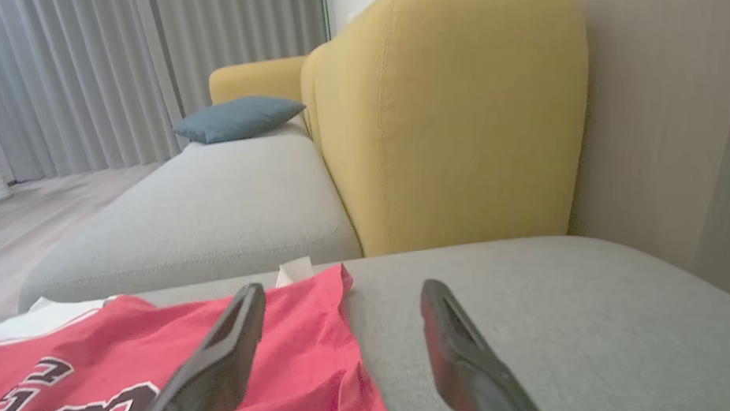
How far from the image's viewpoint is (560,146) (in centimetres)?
55.8

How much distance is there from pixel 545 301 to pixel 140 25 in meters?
3.860

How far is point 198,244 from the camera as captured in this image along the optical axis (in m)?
0.599

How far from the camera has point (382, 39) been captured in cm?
51.5

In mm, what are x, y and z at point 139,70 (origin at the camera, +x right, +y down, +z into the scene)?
(-1917, -1143, 3338)

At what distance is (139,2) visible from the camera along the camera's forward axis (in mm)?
3215

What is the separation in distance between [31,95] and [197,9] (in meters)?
1.601

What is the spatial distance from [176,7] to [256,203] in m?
3.309

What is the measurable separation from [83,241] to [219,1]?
3.272 m

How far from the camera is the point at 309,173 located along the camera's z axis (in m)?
0.962

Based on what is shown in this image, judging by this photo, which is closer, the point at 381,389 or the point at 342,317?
the point at 381,389

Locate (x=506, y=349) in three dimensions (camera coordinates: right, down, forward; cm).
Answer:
(10.0, 10.2, 26.9)

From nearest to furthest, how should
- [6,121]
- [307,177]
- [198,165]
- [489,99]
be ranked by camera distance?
[489,99]
[307,177]
[198,165]
[6,121]

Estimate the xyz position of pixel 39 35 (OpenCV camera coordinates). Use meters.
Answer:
(-2.662, -1.396, 3.138)

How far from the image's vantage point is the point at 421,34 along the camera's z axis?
49.7 centimetres

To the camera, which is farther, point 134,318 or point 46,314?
point 46,314

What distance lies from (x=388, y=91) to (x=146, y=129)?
3.599 m

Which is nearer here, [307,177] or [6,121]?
[307,177]

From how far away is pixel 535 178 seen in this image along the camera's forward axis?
1.852 ft

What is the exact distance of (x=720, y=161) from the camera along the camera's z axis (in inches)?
16.26

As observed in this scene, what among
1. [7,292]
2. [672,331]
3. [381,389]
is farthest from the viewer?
[7,292]

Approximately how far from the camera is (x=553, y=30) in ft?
1.693

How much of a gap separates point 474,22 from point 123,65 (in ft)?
12.049
